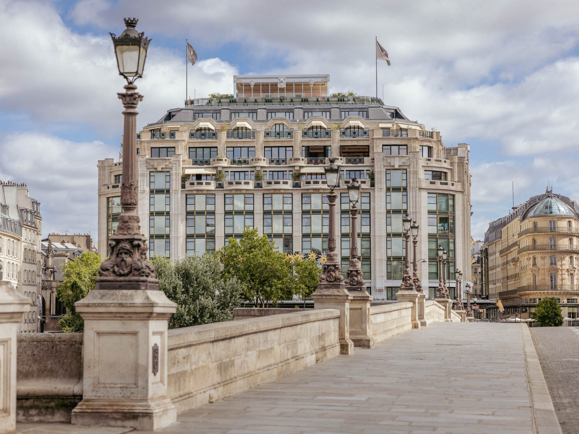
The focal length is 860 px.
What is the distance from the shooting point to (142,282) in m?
9.29

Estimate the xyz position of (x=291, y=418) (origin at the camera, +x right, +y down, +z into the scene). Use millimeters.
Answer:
(26, 2365, 10087)

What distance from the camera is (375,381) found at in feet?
47.4

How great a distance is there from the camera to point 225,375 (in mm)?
11849

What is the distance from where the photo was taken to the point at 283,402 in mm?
11476

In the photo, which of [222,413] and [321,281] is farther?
[321,281]

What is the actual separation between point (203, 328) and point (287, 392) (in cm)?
216

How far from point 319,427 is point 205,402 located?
2.08 meters

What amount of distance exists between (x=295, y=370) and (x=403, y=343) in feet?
31.7

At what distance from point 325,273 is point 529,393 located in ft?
26.0

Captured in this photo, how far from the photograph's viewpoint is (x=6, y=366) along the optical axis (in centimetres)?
747

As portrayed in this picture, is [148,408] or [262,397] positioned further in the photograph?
[262,397]

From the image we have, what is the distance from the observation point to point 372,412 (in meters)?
10.8

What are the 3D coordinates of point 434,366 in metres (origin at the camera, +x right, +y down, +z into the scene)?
(2.96, 3.05, 17.62)

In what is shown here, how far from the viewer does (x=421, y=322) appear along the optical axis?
37.6 m

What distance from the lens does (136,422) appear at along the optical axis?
9058 mm

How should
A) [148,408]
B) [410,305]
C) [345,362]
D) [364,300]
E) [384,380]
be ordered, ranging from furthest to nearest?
1. [410,305]
2. [364,300]
3. [345,362]
4. [384,380]
5. [148,408]

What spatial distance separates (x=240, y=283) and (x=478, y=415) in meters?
63.8

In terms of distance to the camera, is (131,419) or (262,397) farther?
(262,397)

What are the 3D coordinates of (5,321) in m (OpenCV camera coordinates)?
(-2.43, 0.89, 7.34)

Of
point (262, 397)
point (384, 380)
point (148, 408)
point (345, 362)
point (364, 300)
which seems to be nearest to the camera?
point (148, 408)

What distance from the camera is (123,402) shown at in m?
9.17

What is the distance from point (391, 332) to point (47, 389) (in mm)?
19808
